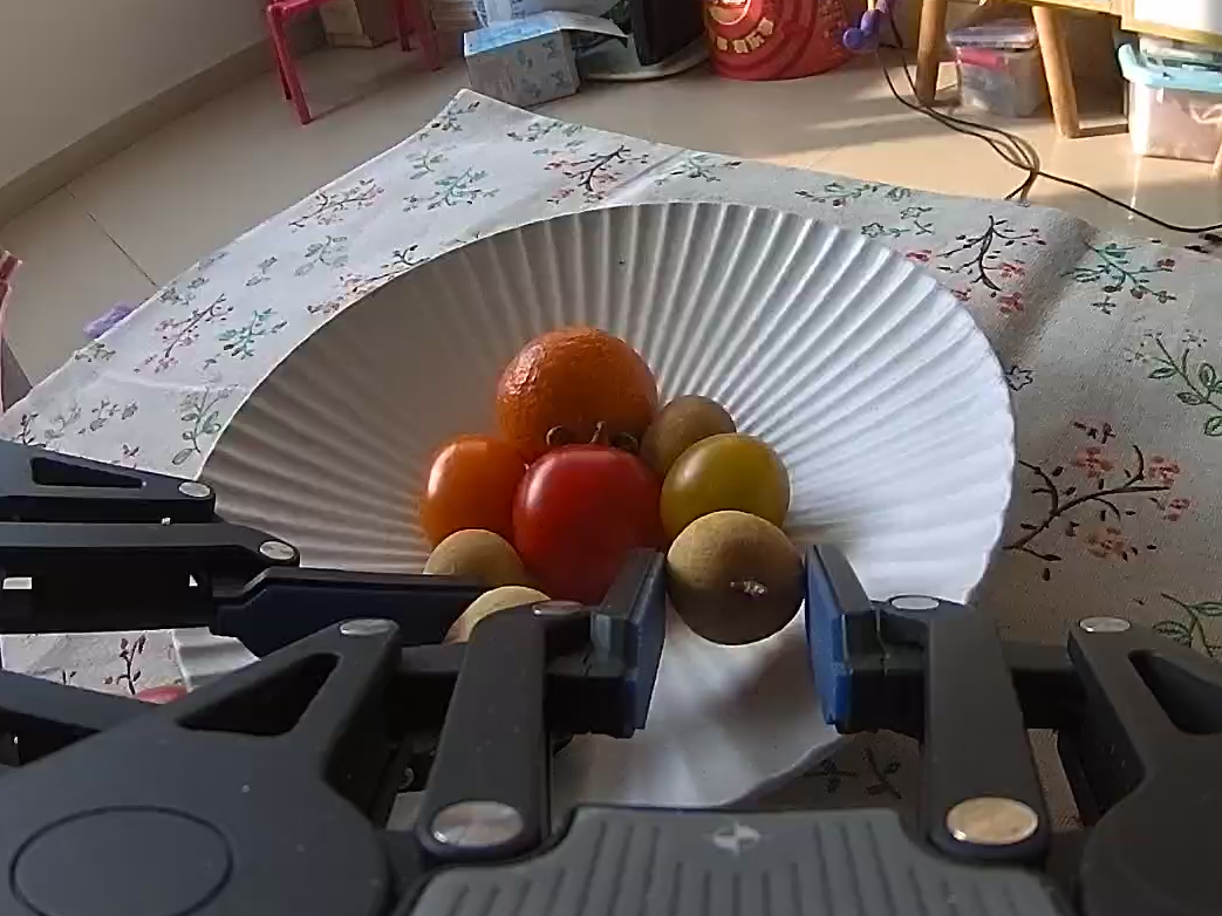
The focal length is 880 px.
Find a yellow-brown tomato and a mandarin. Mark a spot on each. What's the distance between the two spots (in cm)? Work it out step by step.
Yellow-brown tomato: at (725, 483), depth ≈ 14.5 cm
Mandarin: at (575, 385), depth ≈ 16.6 cm
Offset across the image ≈ 3.3 cm
Depth offset = 16.6 - 14.5 = 2.1 cm
Distance = sqrt(offset across the image^2 + depth offset^2) = sqrt(3.3^2 + 2.1^2) = 3.9 cm
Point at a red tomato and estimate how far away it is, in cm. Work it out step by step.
Position in the image: (588, 518)
Edges: (526, 568), (641, 460)
Size in the image = sqrt((641 - 526)^2 + (568 - 460)^2) = 158 px
Actual size ≈ 2.8 cm
Distance from the camera = focal length * actual size / size in the image = 880 * 2.8 / 158 = 15.6 cm
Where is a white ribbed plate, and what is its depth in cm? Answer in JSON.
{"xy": [859, 346], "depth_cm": 17.8}
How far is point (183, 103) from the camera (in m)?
1.51
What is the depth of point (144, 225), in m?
1.07
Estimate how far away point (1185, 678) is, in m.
0.07
